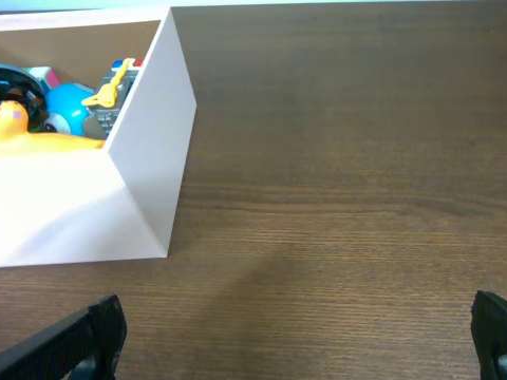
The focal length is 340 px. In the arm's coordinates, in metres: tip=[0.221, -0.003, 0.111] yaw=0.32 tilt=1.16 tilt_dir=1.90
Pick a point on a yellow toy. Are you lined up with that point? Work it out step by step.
Yellow toy: pixel (3, 140)
Where the gripper would land if it went straight down: below the picture
Offset right in the picture ≈ -0.200 m
Offset up in the picture ≈ 0.144 m
Picture right, in the arm's axes = (cos(yaw), sin(yaw)) = (cos(0.32), sin(0.32)) = (0.949, 0.315)
Picture up, in the arm's axes = (-sin(yaw), cos(yaw)) = (-0.315, 0.949)
Move = offset right × picture right + offset up × picture up = -0.200 × (0.949, 0.315) + 0.144 × (-0.315, 0.949) = (-0.235, 0.074) m
New position = tip + move = (0.221, -0.003) + (-0.235, 0.074) = (-0.014, 0.071) m
Length of the move = √((-0.235)² + 0.074²) = 0.246 m
Lined up (within 0.02 m)? 0.246 ≥ 0.02, so no
